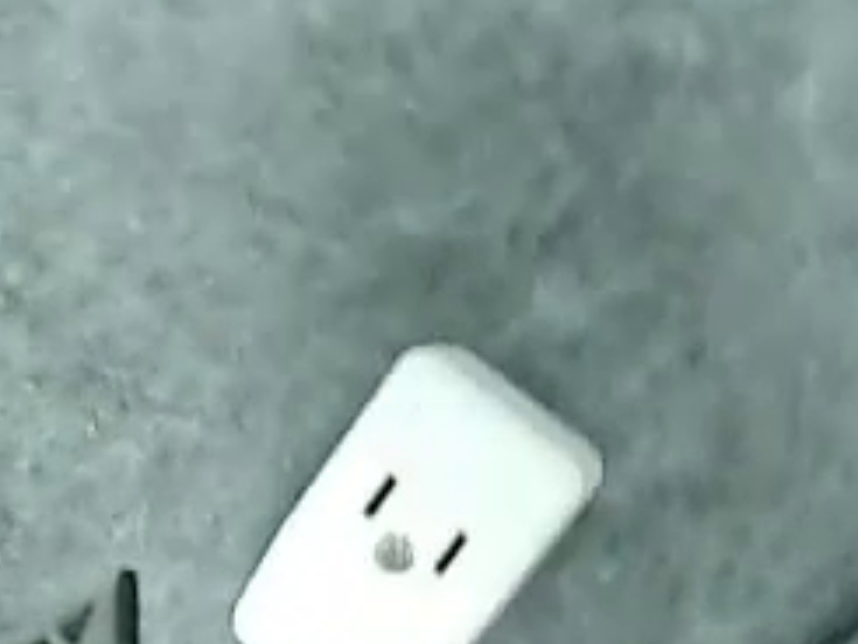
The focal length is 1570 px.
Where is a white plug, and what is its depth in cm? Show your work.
Location: (453, 484)
Edge pixels: (306, 494), (485, 628)
Span in pixels = √((485 − 306)² + (628 − 494)²) = 224 px
Real span ≈ 3.0 cm
Depth = focal length × real span / span in pixels = 1570 × 3.0 / 224 = 21.0 cm
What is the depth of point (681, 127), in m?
0.23
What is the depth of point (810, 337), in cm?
22.5
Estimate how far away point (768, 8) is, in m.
0.23
